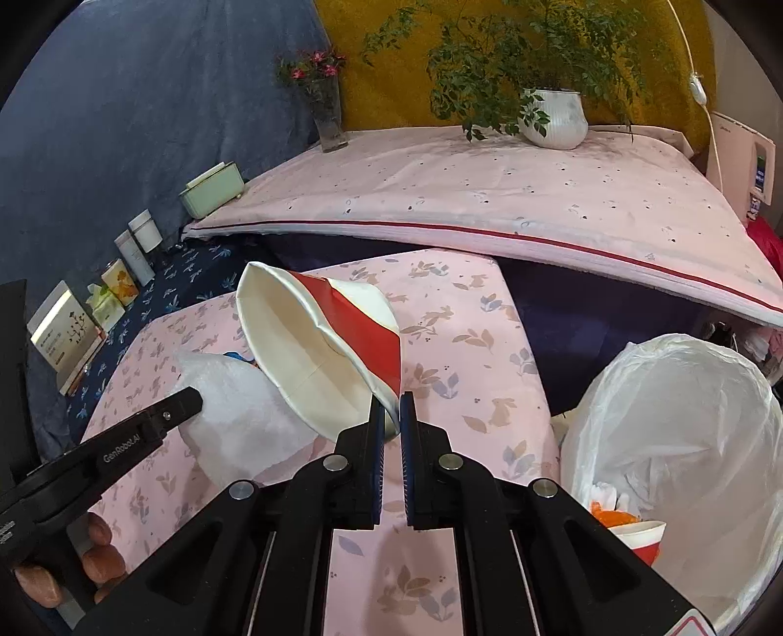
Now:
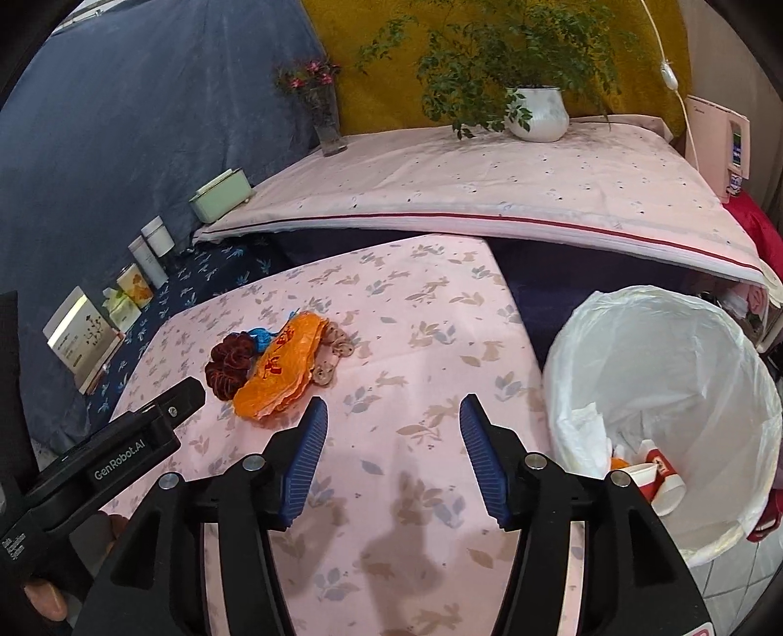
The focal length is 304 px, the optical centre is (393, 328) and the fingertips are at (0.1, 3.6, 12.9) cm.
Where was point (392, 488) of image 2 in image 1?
[373, 569]
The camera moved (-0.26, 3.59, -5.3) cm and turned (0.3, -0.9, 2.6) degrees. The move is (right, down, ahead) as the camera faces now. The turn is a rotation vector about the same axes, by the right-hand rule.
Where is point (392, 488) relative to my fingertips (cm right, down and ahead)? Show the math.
Same point in image 1: (373, 569)
Lens distortion: too large to triangulate
Depth: about 19.2 cm
Right of the camera: about -0.1 cm
Down from the camera: about 11.1 cm
From the fingertips = (right, down, depth) - fingertips = (-0.1, 11.1, 19.2) - (0.1, 3.6, 12.9) = (-0.2, 7.5, 6.3) cm
Would the fingertips close on that exact spot? no
